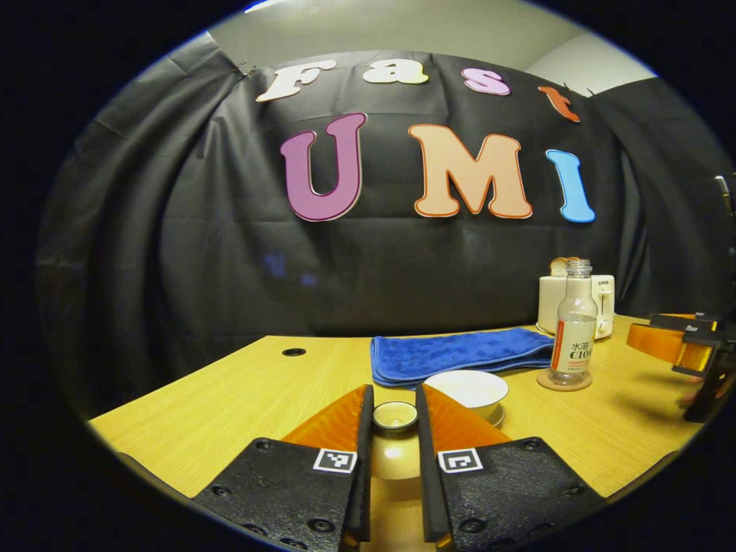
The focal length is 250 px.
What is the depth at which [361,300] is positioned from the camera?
0.62m

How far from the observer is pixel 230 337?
627 millimetres

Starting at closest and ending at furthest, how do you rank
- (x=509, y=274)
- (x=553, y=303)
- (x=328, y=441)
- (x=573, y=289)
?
(x=328, y=441) < (x=573, y=289) < (x=553, y=303) < (x=509, y=274)

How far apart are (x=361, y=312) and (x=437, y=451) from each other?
0.55 metres

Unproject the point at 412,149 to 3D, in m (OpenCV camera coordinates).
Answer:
(0.110, -0.387, 0.572)

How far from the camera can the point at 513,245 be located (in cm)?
56.9

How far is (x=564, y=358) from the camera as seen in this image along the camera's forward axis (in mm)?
220

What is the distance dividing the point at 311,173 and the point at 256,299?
16.33 inches

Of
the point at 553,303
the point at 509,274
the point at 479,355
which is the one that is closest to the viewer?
the point at 479,355

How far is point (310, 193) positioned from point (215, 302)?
428 mm

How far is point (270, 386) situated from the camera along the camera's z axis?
322 millimetres

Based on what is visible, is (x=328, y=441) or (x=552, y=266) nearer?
(x=328, y=441)

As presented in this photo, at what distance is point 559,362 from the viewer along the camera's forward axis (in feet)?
0.74

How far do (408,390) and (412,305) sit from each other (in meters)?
0.32

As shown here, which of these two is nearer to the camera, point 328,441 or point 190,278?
point 328,441

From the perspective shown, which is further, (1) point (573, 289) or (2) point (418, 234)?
(2) point (418, 234)

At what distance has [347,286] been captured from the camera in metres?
0.62

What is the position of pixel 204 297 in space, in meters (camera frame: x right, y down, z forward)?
(-0.457, 0.064, 0.569)

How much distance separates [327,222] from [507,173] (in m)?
0.52

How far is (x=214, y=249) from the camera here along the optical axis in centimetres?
58.7

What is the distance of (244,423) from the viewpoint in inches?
8.14

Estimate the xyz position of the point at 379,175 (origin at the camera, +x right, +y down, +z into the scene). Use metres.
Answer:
(0.025, -0.296, 0.585)
